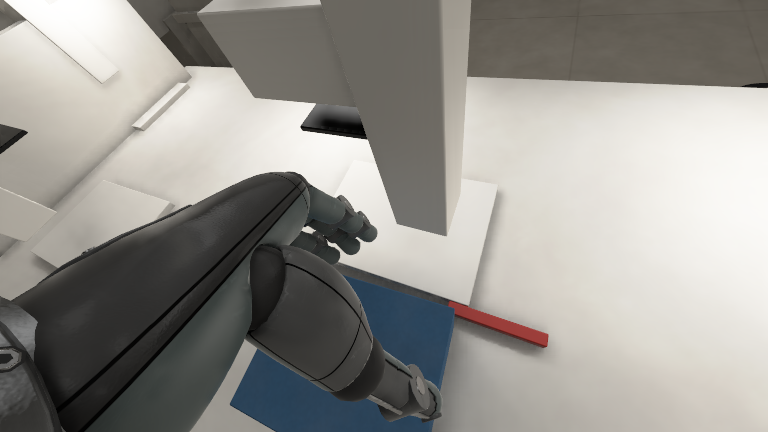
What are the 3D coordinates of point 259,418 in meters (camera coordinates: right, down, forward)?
(-0.137, 0.223, 0.297)

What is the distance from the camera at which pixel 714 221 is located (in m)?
0.422

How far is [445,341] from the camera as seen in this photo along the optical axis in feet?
0.977

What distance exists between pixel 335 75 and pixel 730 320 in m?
0.580

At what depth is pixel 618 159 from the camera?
0.509 meters

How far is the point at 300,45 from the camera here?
235mm

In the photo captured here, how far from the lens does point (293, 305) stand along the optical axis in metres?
0.082

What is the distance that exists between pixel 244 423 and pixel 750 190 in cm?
87.9

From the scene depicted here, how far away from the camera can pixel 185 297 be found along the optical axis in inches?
2.30

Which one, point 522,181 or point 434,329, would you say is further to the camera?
point 522,181

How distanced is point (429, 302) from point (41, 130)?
1.160 meters

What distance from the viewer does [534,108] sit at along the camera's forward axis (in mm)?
618

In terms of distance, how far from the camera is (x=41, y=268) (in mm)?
686

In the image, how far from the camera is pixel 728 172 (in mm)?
455

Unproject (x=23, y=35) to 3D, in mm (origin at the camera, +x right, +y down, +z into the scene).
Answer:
(-932, -467, 698)

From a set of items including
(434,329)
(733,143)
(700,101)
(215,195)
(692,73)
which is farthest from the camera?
(692,73)

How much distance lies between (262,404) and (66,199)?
1.010 meters

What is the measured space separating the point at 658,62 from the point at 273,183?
2764 mm

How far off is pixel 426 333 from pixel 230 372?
36.7 centimetres

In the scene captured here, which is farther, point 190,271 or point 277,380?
point 277,380

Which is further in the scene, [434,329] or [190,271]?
[434,329]

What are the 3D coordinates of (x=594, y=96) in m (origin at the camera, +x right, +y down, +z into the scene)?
(0.467, -0.265, 0.599)

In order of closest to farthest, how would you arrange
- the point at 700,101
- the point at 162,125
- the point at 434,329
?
the point at 434,329
the point at 700,101
the point at 162,125
